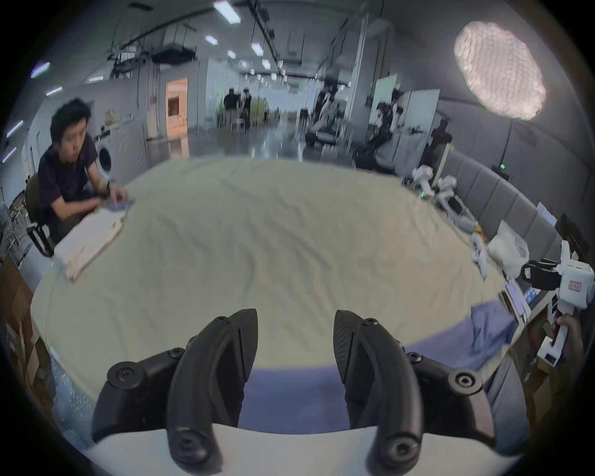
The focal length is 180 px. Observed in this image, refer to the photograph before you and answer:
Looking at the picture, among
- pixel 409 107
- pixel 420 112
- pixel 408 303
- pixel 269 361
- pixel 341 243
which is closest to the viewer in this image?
pixel 269 361

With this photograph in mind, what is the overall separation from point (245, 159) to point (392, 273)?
0.91 metres

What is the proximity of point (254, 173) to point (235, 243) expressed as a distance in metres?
0.47

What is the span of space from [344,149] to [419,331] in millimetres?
4149

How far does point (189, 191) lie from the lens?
557 millimetres

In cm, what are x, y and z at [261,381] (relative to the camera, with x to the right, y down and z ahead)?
(-5.1, 20.1, 19.1)

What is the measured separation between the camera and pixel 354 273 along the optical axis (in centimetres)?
36.7

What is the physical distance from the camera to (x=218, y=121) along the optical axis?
495.1 cm

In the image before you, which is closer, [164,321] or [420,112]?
[164,321]

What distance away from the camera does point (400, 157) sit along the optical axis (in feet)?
9.16

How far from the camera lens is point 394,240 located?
486mm

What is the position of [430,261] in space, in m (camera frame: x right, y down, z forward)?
(0.402, 0.068, 0.434)

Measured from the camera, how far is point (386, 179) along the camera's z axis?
993 mm

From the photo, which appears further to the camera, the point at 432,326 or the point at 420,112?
the point at 420,112

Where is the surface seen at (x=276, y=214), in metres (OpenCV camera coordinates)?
(-0.061, -0.068, 0.500)

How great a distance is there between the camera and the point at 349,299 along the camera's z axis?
1.038 feet

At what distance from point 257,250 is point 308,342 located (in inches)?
8.67

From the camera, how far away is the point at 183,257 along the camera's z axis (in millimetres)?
333

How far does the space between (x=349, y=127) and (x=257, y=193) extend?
413.3cm

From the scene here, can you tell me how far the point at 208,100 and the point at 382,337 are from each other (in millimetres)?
7296

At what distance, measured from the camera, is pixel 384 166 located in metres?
2.39

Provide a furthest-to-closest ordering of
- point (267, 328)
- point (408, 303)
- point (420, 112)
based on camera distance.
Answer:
point (420, 112) → point (408, 303) → point (267, 328)

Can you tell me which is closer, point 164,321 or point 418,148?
point 164,321
